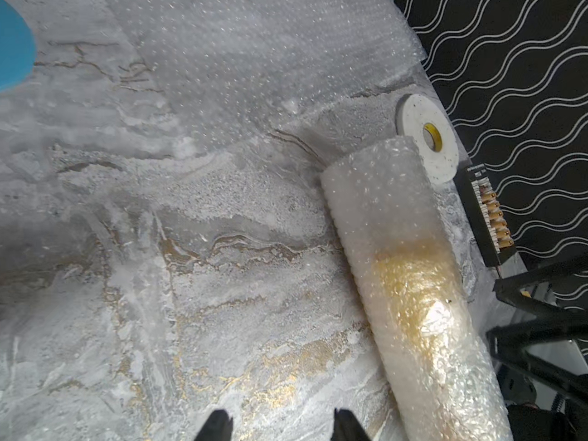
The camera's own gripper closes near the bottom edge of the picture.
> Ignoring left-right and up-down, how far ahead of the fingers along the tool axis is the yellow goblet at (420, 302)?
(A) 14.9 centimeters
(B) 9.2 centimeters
A
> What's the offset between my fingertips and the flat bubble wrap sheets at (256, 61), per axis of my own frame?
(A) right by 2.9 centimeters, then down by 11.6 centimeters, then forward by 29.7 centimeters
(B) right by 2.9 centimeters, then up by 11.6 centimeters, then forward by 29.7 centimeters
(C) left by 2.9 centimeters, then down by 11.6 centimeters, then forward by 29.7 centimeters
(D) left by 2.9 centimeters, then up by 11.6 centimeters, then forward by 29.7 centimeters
D
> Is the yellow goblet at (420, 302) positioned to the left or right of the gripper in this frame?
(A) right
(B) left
A
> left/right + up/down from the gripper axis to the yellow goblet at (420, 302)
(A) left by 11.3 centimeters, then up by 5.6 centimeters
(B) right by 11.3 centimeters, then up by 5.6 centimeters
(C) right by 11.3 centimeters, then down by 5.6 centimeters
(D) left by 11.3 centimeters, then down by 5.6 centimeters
C
